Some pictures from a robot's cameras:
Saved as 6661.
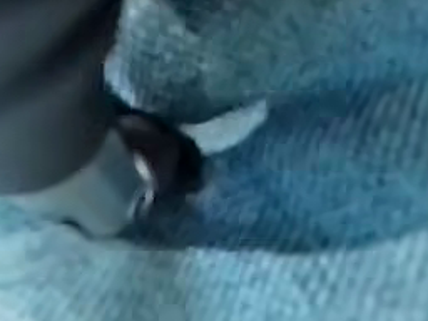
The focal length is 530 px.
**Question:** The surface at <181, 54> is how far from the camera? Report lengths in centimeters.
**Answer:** 10.3 cm.

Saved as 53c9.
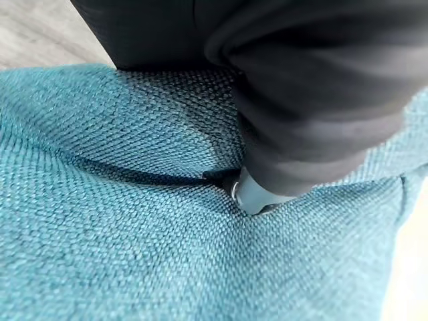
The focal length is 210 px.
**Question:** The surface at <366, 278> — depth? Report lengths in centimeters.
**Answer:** 10.4 cm.

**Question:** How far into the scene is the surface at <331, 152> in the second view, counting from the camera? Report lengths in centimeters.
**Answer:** 6.7 cm.

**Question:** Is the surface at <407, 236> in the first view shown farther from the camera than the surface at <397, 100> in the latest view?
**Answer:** Yes.

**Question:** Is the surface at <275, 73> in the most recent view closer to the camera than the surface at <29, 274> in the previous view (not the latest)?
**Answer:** Yes.

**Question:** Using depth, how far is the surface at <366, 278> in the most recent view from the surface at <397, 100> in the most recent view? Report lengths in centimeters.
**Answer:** 9.2 cm.

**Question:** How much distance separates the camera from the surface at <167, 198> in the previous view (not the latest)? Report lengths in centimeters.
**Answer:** 9.4 cm.

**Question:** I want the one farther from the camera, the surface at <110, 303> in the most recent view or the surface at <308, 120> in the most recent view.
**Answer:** The surface at <110, 303> in the most recent view.

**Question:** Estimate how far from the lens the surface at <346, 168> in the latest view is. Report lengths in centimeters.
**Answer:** 7.6 cm.

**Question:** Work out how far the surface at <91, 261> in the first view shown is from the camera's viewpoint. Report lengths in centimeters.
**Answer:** 9.0 cm.

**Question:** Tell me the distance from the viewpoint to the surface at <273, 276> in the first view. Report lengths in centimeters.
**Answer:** 8.7 cm.

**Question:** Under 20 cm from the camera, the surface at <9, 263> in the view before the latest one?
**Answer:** Yes.

